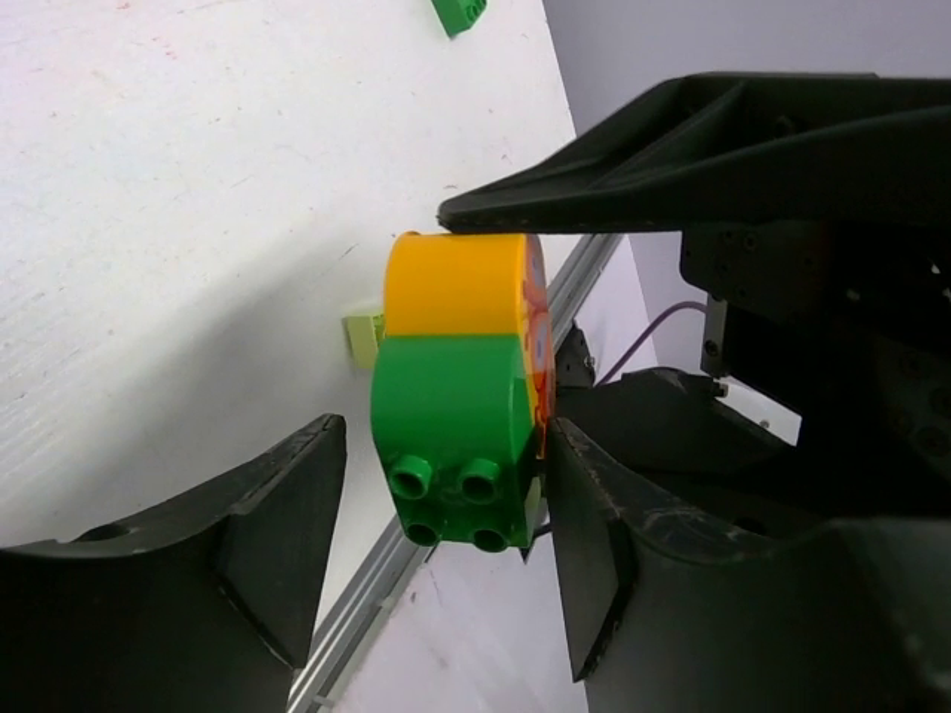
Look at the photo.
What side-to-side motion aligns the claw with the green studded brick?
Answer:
Right by 0.3 cm
